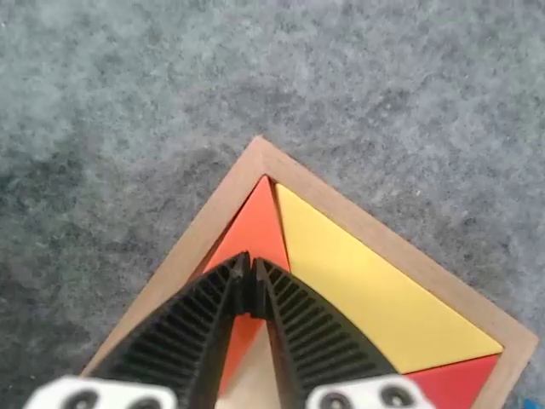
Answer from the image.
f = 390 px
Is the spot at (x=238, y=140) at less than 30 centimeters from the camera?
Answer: yes
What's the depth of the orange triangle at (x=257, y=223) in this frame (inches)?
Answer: 5.0 inches
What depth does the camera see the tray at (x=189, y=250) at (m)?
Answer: 0.125 meters
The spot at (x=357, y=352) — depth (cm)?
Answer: 8.3 centimeters
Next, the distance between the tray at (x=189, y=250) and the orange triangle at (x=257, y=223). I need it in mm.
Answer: 24 millimeters
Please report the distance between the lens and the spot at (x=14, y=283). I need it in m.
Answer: 0.123 meters
